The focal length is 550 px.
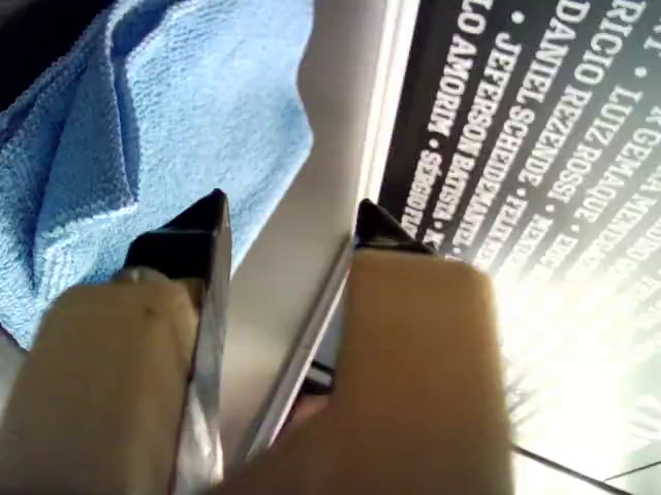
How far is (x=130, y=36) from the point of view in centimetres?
13.8

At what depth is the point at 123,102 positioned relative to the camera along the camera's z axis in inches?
5.02

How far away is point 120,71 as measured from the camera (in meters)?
0.13

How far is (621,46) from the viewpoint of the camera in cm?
51.2

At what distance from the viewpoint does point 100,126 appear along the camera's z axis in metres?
0.12

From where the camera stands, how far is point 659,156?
0.59m
